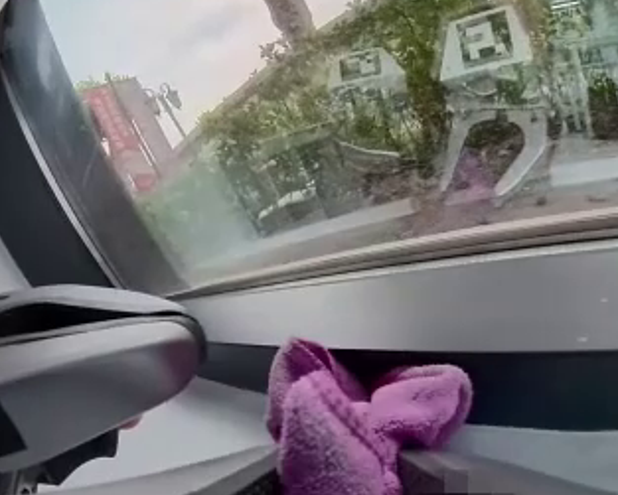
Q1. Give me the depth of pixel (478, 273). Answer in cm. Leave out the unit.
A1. 13.0

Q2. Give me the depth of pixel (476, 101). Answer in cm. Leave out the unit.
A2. 13.7

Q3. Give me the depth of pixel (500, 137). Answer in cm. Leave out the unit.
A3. 13.7

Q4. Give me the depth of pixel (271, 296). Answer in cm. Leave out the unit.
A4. 22.9

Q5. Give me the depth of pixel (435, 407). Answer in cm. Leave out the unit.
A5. 8.3

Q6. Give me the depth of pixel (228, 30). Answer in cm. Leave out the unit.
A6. 20.7

